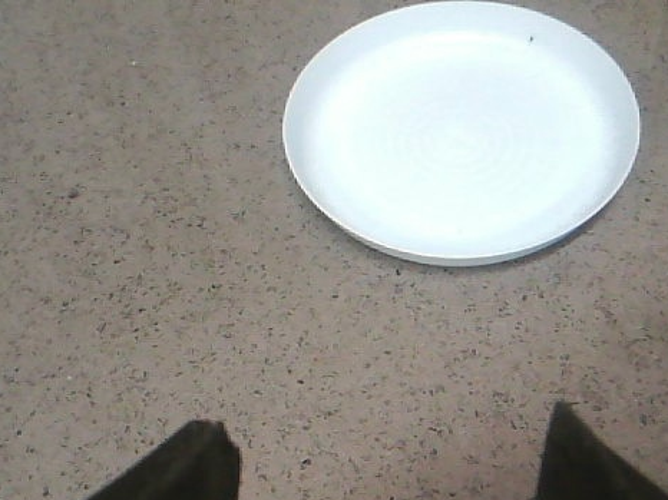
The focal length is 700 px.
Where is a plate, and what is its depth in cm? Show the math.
Position in the image: (459, 132)
Edges: (283, 133), (638, 133)
Size in pixels = 638 - 283 = 355 px
Real size ≈ 18.2 cm
Depth = focal length · real size / size in pixels = 700 · 18.2 / 355 = 35.9 cm
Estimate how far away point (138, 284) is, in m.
0.347
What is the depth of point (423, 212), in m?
0.356
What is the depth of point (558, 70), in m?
0.398
